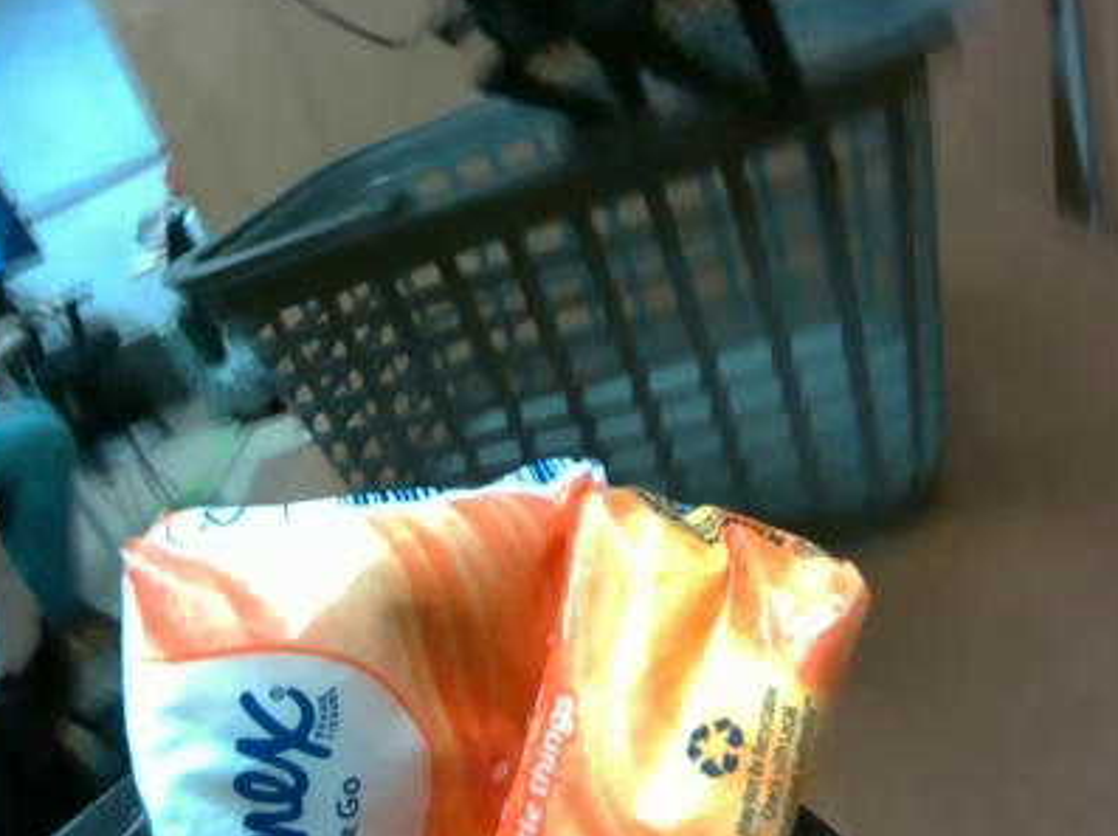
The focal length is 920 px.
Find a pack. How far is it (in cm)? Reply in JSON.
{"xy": [457, 752], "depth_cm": 8.3}
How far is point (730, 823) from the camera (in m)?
0.073
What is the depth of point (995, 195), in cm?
88.9
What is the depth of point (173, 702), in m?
0.076
